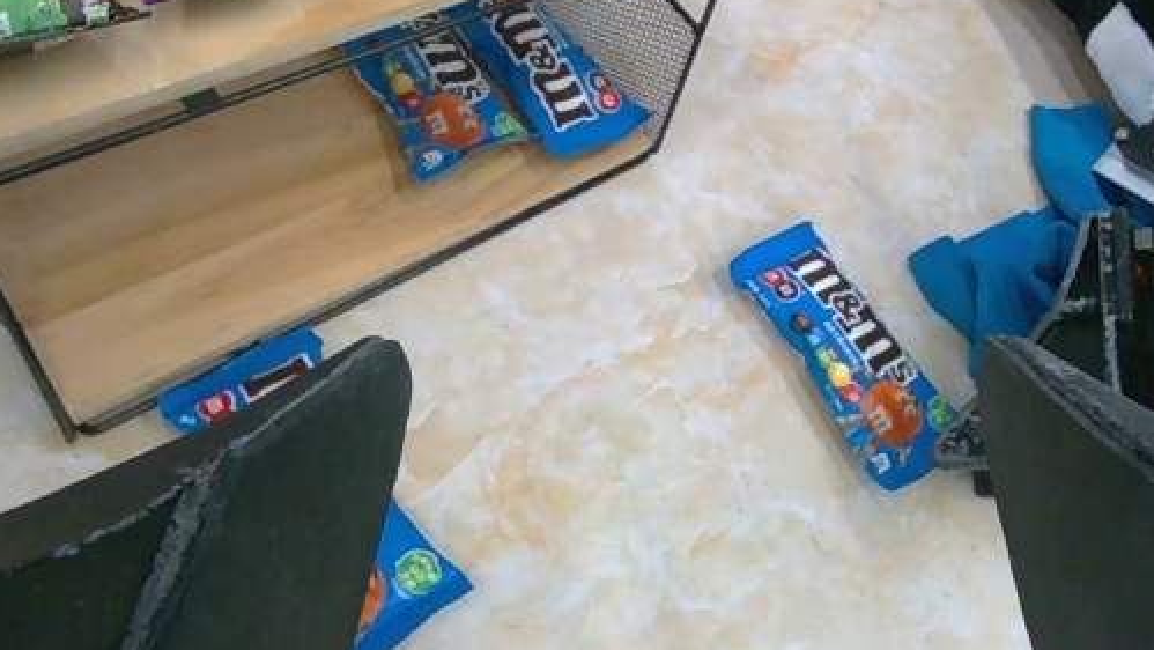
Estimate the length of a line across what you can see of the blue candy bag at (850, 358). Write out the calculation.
Real span ≈ 13.3 cm
Endpoints: (767, 241), (931, 471)
Span in the image = √((931 − 767)² + (471 − 241)²) = 282 px
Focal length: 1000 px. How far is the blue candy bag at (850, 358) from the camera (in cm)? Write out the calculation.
Distance = focal length × real span ÷ span in the image = 1000 × 13.3 ÷ 282 = 47.2 cm
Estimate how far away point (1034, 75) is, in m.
0.667
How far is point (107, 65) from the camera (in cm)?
27.5
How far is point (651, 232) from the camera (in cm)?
50.8
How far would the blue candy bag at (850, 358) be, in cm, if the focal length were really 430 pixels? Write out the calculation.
Distance = focal length × real span ÷ span in the image = 430 × 13.3 ÷ 282 = 20.3 cm
